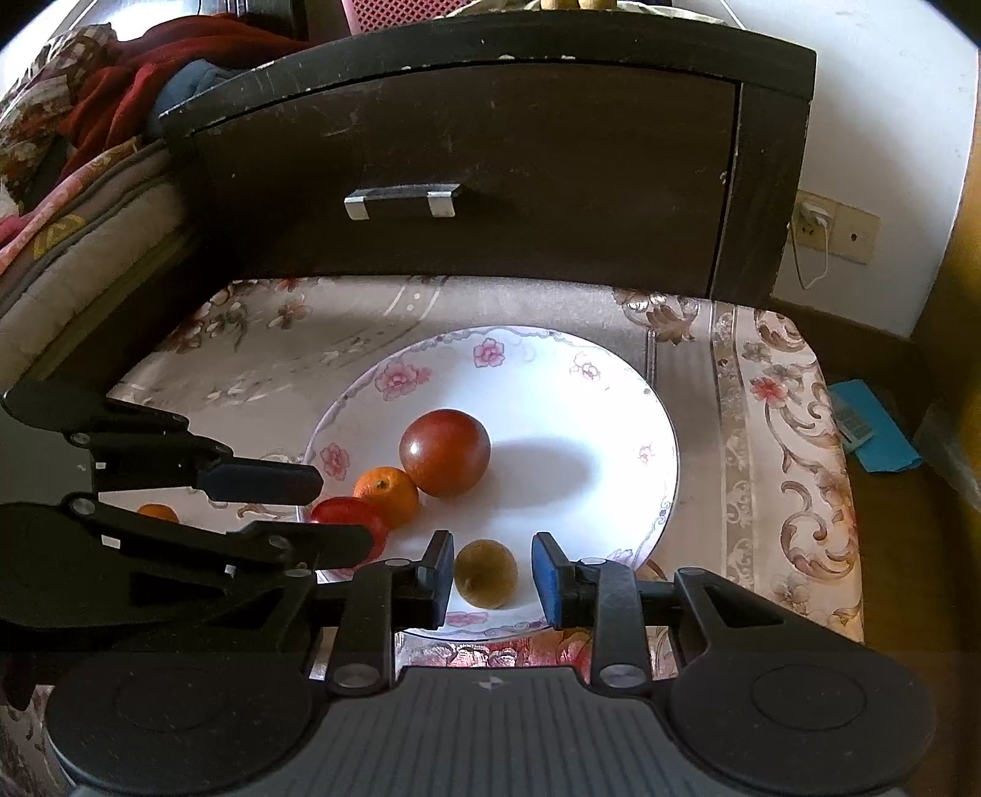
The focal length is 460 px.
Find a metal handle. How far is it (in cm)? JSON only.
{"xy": [396, 200], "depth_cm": 29.5}
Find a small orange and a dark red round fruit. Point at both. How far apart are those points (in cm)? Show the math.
Small orange: at (386, 488), depth ≈ 20.6 cm
Dark red round fruit: at (444, 449), depth ≈ 20.6 cm
Gap across the image ≈ 3.3 cm
Depth gap = 20.6 − 20.6 = 0.0 cm
Straight-line distance = √(gap across the image² + depth gap²) = √(3.3² + 0.0²) = 3.3 cm
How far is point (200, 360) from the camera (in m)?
0.351
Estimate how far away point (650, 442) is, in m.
0.207
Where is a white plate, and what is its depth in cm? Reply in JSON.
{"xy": [584, 449], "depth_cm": 23.4}
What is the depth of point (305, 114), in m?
0.269
